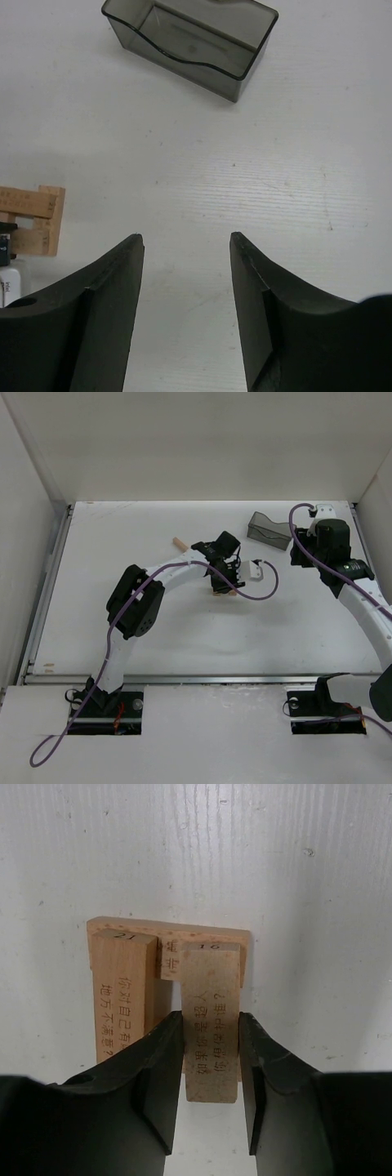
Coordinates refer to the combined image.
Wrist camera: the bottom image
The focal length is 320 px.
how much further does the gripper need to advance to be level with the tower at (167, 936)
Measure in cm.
2.4
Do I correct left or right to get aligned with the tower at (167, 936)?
left
